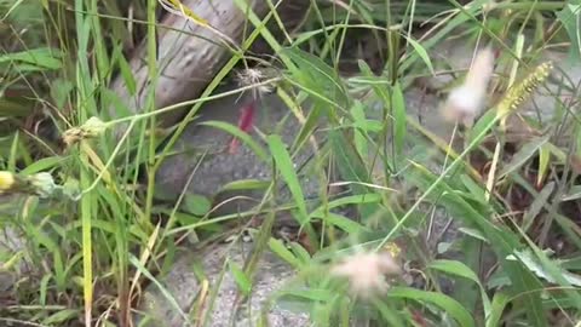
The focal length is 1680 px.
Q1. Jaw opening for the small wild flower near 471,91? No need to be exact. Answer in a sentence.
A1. The breadth of the small wild flower near 471,91 is about 13 mm.

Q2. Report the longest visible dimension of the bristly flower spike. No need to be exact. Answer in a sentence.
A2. End to end, the bristly flower spike spans about 35 mm.

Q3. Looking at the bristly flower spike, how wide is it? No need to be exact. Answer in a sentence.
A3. The true width of the bristly flower spike is 8 mm.

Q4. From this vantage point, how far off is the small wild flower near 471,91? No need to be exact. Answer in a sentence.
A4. From the look of it, the small wild flower near 471,91 is 740 mm from the camera.

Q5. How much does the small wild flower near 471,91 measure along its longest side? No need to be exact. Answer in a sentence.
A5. The longest measurement of the small wild flower near 471,91 is around 36 mm.

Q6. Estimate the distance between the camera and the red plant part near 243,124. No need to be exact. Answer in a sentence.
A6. The red plant part near 243,124 appears at a camera distance of 1030 mm.

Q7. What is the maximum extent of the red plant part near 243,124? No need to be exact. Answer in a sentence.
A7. From one end to the other, the red plant part near 243,124 is roughly 34 mm.

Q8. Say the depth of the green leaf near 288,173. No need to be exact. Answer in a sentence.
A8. The camera sees the green leaf near 288,173 at a depth of 910 mm.

